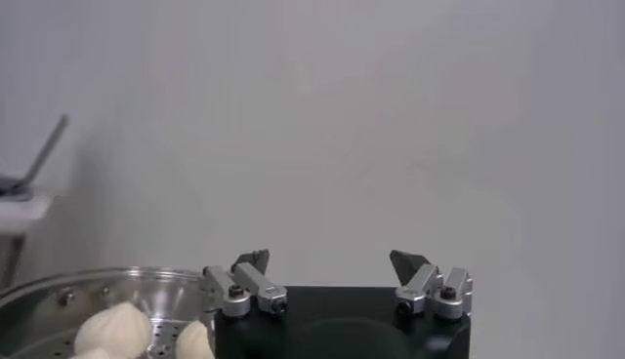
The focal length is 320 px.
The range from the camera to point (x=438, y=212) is 48.9 cm.
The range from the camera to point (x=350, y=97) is 60.3 cm.
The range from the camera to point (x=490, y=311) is 43.1 cm.
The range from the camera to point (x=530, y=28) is 45.8 cm.
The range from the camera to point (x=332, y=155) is 61.3 cm.
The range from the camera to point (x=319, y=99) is 63.0 cm.
